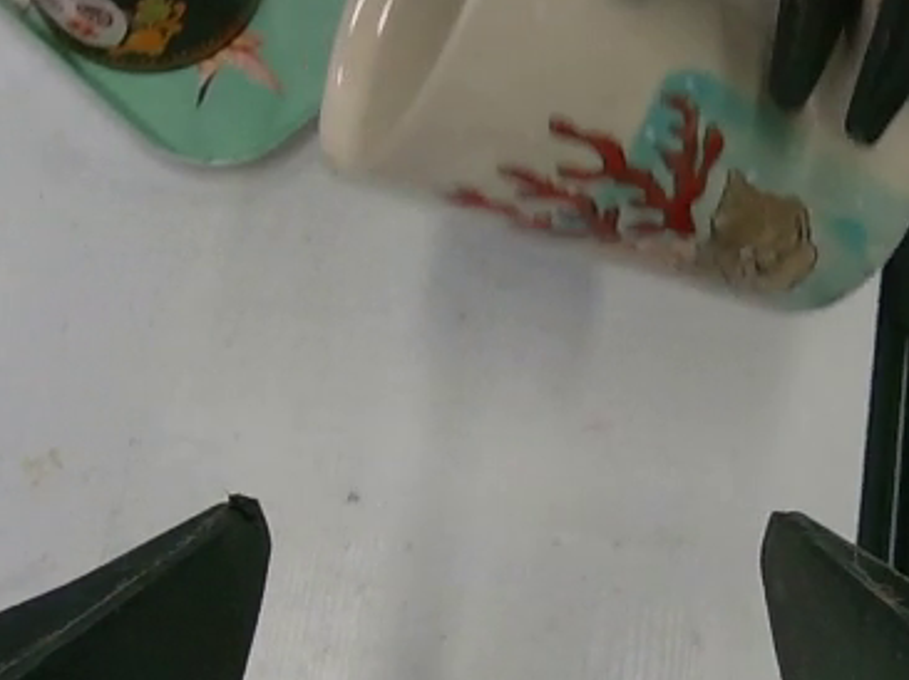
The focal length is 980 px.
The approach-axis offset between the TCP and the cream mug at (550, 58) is 0.10 m.
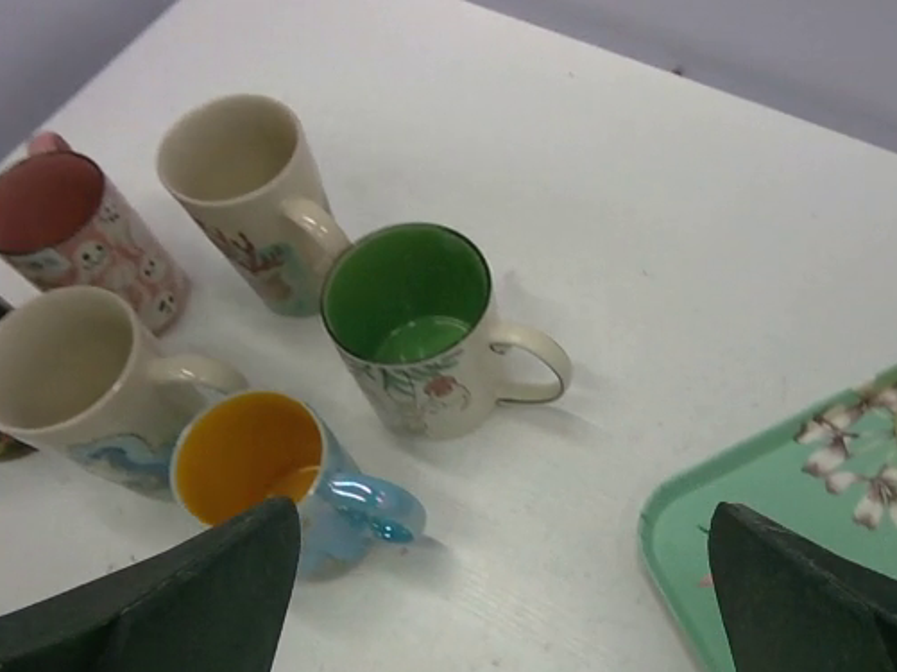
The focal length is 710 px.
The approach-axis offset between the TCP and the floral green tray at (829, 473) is 0.19 m.
